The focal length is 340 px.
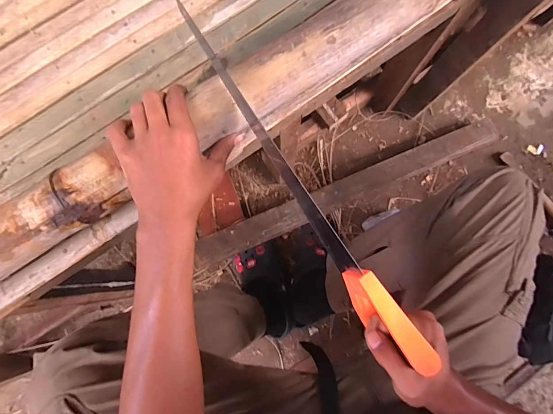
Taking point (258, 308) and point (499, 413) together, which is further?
point (258, 308)

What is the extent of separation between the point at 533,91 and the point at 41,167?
1.109 meters

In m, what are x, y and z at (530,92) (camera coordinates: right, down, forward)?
(0.675, -0.304, 0.895)

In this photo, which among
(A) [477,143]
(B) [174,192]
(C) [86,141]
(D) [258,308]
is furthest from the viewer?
(A) [477,143]

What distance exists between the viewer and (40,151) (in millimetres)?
425

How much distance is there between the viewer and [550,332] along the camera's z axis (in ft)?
2.317

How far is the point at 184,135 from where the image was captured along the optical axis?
32.4 cm

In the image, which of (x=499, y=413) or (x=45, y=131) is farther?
(x=45, y=131)

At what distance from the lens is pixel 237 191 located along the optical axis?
0.862m

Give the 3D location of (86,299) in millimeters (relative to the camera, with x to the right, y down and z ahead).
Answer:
(-317, 156, 576)

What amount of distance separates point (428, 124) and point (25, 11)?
2.771 feet

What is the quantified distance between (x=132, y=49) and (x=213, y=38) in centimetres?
10.6

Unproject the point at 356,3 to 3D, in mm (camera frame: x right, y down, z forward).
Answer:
(90, -226, 377)

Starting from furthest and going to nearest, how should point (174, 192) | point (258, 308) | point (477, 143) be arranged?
point (477, 143)
point (258, 308)
point (174, 192)

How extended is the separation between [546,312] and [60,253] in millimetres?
893

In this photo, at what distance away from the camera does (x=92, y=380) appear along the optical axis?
0.358 m

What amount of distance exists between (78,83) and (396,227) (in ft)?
1.821

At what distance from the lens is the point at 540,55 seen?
2.986 feet

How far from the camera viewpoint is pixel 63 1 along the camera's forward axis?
1.506 ft

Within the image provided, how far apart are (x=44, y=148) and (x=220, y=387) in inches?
14.82

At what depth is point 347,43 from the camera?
14.87 inches

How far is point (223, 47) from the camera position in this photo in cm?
44.7

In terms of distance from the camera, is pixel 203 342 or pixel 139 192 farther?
pixel 203 342
